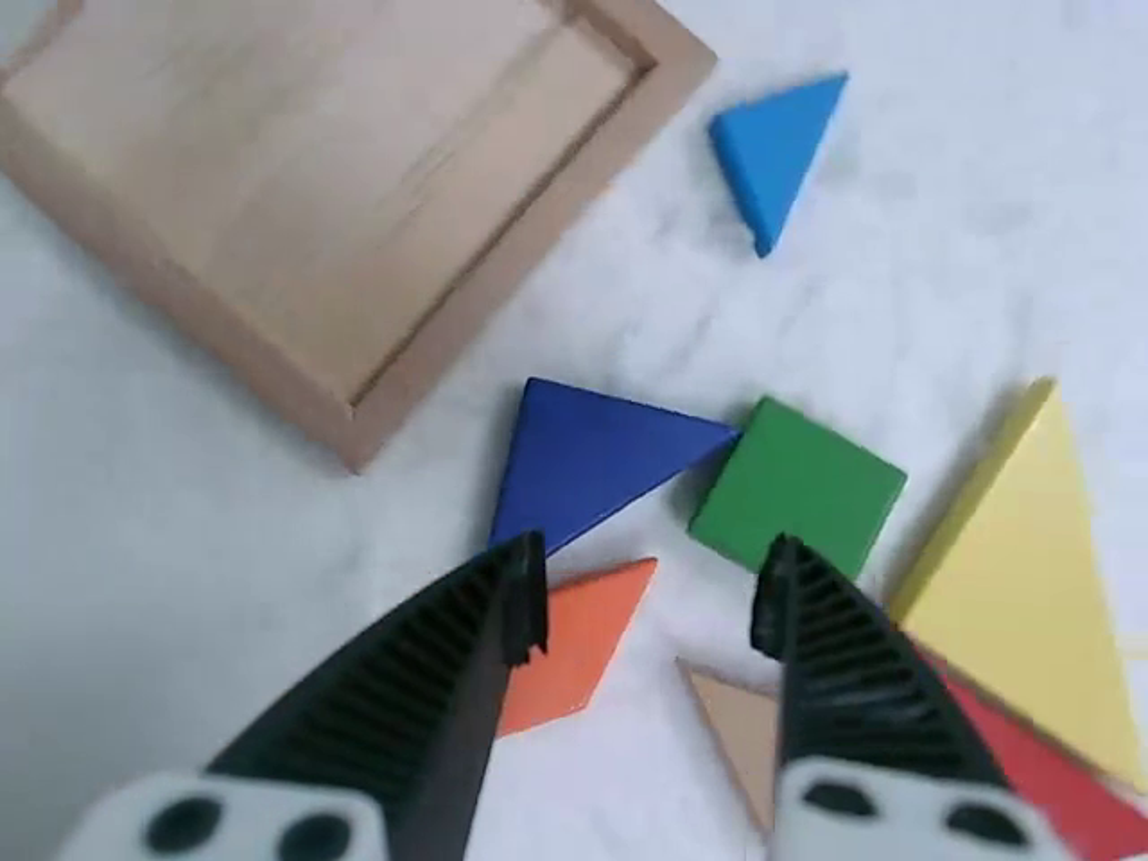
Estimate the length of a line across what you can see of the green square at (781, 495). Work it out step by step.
True size ≈ 3.7 cm
Edge pixels: (723, 463), (872, 545)
Apparent size = √((872 − 723)² + (545 − 463)²) = 170 px
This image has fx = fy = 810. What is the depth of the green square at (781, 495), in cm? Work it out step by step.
Depth = focal length × true size ÷ apparent size = 810 × 3.7 ÷ 170 = 17.6 cm
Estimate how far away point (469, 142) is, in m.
0.19
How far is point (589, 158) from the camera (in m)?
0.19
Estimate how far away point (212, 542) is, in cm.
17.5
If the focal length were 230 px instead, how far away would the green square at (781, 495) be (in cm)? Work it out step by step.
Depth = focal length × true size ÷ apparent size = 230 × 3.7 ÷ 170 = 5.0 cm
